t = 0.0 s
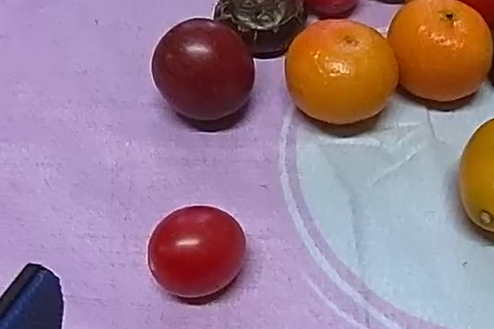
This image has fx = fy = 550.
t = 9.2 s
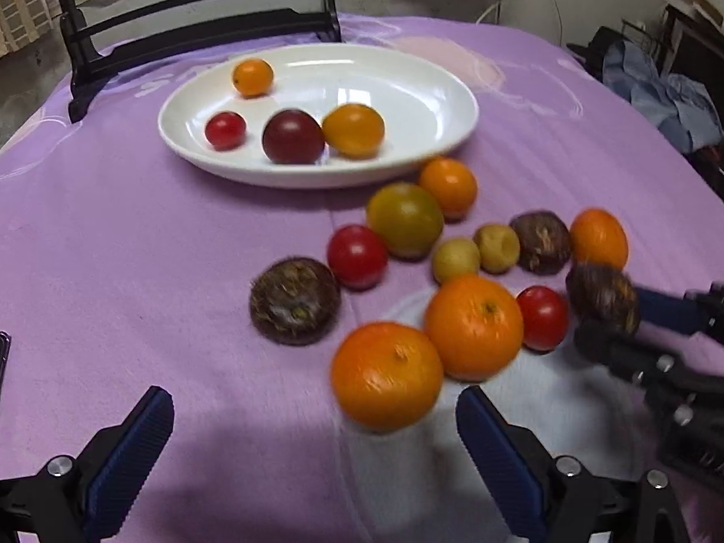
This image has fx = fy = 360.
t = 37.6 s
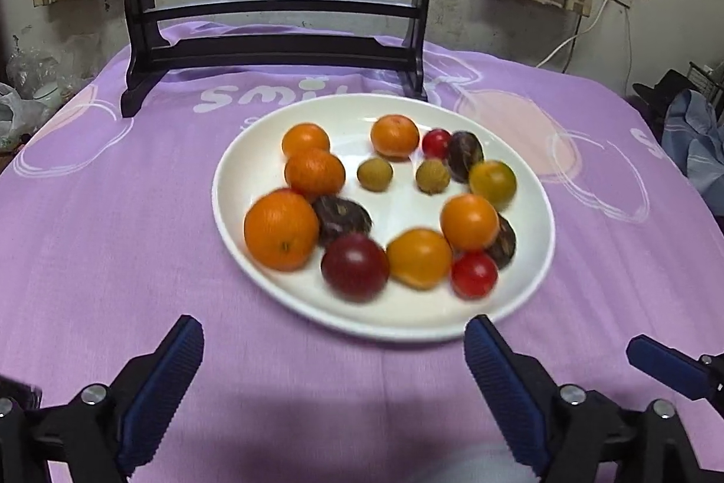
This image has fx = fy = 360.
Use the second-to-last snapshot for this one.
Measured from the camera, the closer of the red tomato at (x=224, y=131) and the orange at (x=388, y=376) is the orange.
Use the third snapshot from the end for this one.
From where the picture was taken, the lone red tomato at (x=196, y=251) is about 15.6 centimeters away.
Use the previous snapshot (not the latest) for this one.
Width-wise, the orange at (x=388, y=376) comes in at 4.2 centimeters.
